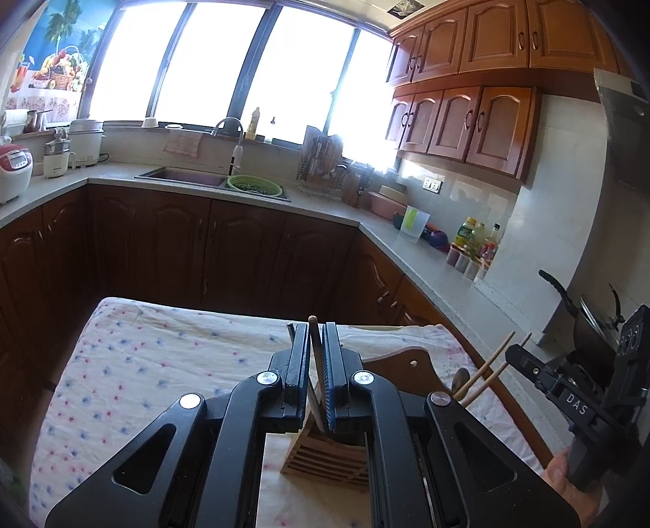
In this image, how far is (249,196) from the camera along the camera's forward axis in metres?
1.067

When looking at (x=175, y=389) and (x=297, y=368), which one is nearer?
(x=297, y=368)

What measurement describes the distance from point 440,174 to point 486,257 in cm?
76.3

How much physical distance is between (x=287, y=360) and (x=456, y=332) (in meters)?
0.628

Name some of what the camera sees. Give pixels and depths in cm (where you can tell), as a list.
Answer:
- slatted wooden utensil holder [325, 459]: 17.5 cm
- slim wooden-tipped handle [314, 333]
- wok [585, 325]
- table [142, 366]: 27.1 cm

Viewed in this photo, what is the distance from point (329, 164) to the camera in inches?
54.97

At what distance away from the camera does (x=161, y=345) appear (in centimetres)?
31.9

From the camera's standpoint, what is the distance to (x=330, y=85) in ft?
4.892

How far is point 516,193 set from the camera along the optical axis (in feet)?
2.750

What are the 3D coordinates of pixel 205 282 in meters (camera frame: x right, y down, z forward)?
(-0.551, 0.079, 1.206)

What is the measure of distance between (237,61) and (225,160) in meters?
0.791

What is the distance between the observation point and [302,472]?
19.8cm

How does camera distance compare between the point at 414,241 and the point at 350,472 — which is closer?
the point at 350,472

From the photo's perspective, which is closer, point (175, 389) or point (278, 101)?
point (175, 389)

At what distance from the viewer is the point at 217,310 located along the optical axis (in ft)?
4.272

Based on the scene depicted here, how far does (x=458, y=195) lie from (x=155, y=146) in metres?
1.909

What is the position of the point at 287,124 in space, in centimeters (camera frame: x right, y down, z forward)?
(-17.9, -100.0, 156.5)

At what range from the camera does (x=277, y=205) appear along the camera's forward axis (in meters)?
1.108
